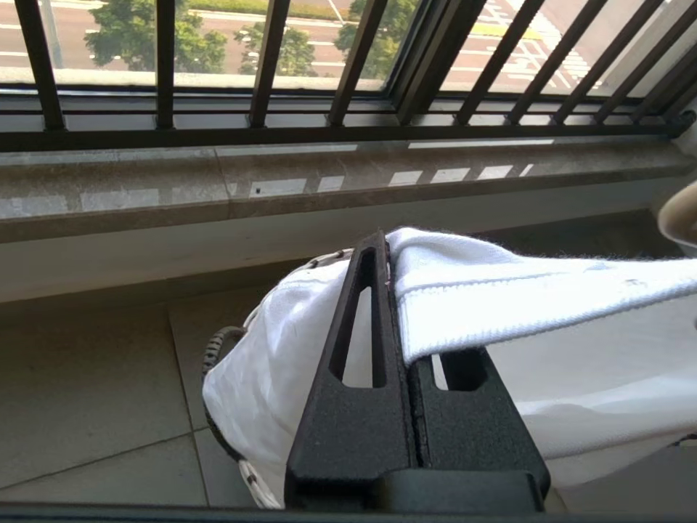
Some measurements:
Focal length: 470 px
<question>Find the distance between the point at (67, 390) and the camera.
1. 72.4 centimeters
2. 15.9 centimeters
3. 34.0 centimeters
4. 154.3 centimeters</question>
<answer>1.</answer>
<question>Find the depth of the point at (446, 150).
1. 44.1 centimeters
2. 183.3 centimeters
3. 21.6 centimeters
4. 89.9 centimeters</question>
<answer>4.</answer>
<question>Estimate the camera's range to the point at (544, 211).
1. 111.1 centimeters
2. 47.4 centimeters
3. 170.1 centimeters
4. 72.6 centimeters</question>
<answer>1.</answer>
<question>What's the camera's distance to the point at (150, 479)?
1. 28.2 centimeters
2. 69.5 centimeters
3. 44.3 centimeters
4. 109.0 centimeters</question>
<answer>2.</answer>
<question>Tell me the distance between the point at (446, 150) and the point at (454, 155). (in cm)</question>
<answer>1.8 centimeters</answer>
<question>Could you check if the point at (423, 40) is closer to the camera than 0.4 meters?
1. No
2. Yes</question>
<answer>1.</answer>
